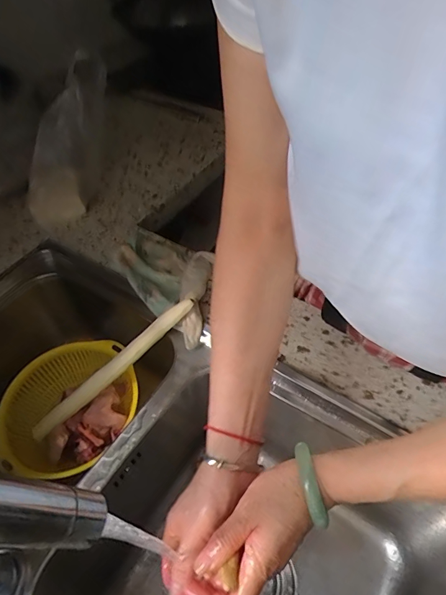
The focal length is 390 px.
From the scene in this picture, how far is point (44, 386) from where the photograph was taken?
663 millimetres

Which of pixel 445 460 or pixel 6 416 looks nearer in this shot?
pixel 445 460

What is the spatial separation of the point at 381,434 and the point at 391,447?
14.8cm

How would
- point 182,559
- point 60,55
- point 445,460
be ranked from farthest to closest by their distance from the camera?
point 60,55, point 182,559, point 445,460

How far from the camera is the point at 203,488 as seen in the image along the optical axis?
33.9 cm

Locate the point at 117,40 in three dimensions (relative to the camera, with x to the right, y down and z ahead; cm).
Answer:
(-27.7, -67.7, 102.7)

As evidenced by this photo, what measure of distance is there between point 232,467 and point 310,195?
23.6 centimetres

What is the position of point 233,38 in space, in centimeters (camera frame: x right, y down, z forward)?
(0.7, -16.8, 25.2)

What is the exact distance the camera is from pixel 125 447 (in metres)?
0.455

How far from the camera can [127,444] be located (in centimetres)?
45.7

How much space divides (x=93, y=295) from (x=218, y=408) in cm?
44.9

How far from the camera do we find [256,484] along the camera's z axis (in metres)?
0.324

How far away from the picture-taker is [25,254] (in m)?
0.658

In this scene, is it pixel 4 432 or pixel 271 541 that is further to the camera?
pixel 4 432

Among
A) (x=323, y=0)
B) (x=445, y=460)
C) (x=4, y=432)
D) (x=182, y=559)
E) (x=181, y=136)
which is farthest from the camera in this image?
(x=181, y=136)

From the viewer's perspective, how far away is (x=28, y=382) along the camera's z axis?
645 mm

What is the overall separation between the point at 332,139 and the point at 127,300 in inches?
23.84

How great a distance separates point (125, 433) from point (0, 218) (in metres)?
0.487

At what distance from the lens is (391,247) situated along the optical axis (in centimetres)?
24.9

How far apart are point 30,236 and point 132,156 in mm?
294

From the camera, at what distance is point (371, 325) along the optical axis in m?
0.331

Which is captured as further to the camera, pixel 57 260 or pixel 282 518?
pixel 57 260

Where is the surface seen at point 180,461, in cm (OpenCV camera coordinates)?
(-6.3, 24.1, 57.8)
